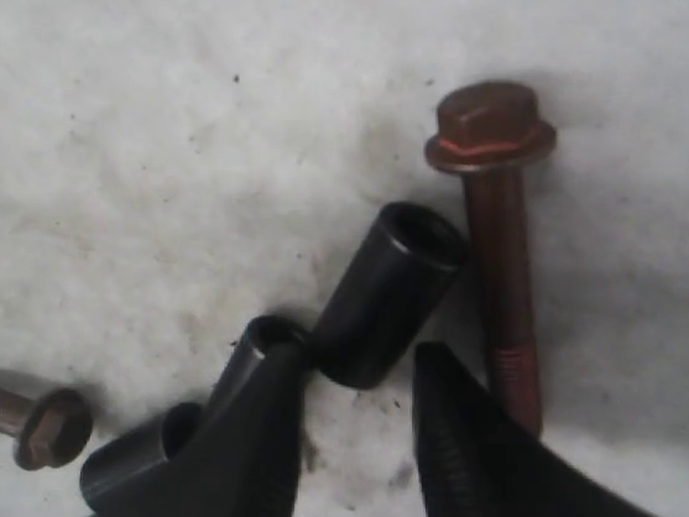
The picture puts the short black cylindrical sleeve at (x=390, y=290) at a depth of 11 cm.
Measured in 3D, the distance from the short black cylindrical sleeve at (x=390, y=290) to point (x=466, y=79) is 4 cm.
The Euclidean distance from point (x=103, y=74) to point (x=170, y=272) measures 4 cm.
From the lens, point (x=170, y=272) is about 14 cm away.
